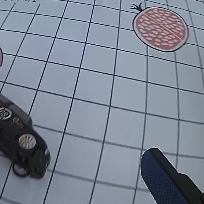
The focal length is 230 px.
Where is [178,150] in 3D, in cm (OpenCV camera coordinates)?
(6.0, 3.7, 16.5)

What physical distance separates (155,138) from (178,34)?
4.71 inches

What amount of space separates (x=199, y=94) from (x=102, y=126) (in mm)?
95

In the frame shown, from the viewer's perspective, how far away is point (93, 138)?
0.16m

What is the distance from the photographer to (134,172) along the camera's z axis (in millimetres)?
154

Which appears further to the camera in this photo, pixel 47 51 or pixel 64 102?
pixel 47 51

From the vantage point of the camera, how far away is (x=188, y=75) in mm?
200

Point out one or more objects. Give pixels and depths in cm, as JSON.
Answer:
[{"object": "black toy car", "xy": [7, 131], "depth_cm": 12.2}]

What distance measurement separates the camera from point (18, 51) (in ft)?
0.62

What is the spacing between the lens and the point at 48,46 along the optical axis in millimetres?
196

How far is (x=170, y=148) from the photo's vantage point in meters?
0.17

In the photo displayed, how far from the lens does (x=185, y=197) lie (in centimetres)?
7.6

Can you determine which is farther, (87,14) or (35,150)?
(87,14)

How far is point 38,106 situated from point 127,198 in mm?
95

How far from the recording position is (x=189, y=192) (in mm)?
78

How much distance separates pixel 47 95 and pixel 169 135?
10.0 centimetres

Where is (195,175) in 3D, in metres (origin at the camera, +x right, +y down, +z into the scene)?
(0.074, 0.056, 0.157)

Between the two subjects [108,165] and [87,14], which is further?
[87,14]
